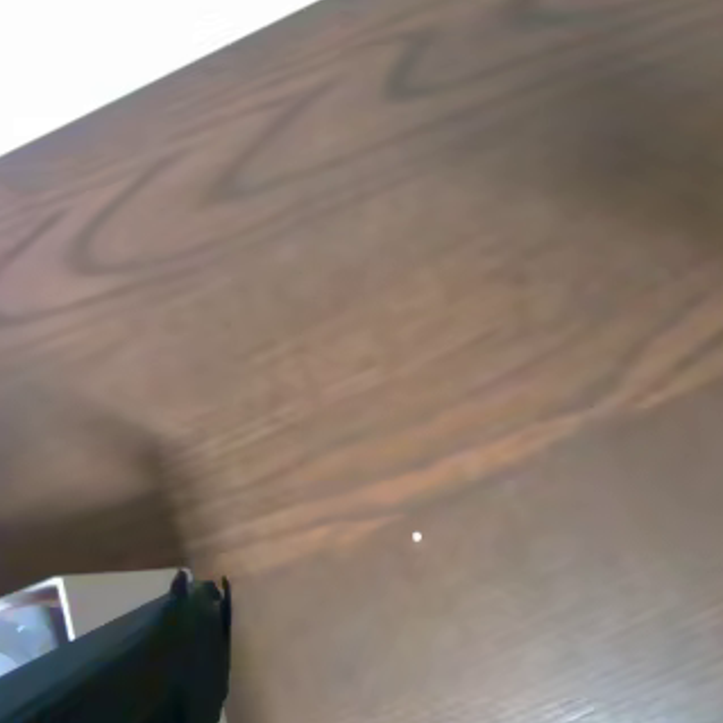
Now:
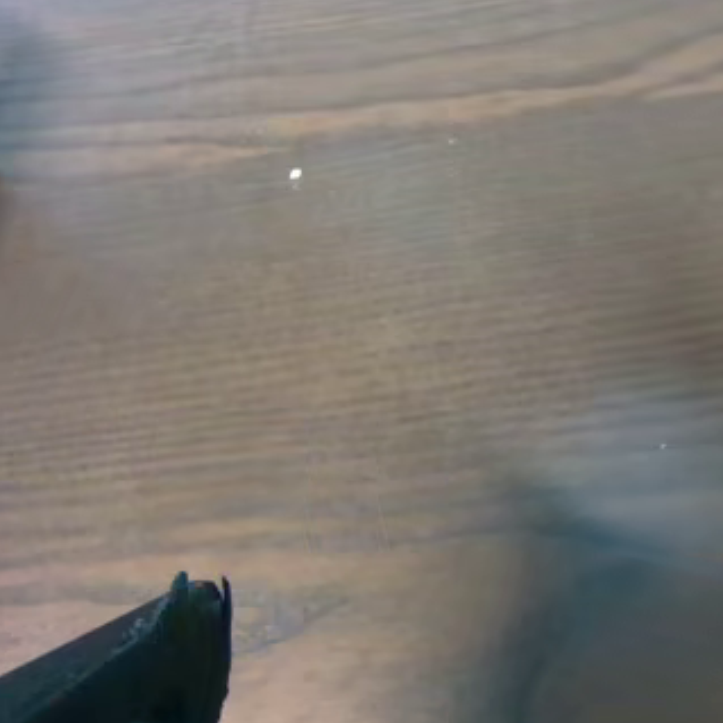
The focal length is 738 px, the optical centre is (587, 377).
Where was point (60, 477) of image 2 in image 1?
out of view
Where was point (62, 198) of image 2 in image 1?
[267, 593]
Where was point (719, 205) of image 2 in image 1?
[707, 503]
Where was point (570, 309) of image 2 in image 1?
[637, 610]
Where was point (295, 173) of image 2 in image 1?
[417, 536]
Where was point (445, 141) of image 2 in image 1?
[508, 485]
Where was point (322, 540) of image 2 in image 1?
out of view
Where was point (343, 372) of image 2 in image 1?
[518, 688]
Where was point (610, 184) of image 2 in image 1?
[632, 500]
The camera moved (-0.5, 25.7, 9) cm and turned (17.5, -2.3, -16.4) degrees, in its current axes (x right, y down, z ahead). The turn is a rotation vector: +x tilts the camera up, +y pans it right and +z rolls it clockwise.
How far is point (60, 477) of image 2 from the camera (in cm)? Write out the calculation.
In image 1: out of view, so can't triangulate
Depth ~ 22.0 cm
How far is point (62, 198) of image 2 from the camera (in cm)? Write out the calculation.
In image 1: (267, 593)
Lens distortion: small
With the camera's turn undone = (267, 593) rotated by (-17.5, 2.3, 16.4) degrees = (176, 746)
Disparity in y = 746 - 198 = 548 px
Pixels from centre = 746 - 377 = 369 px
Depth = (focal length * move down - pixels from centre * move ahead) / disparity = (738 * 25.7 - 369 * 9) / 548 = (18966.6 - 3321) / 548 = 15645.6 / 548 = 28.6 cm
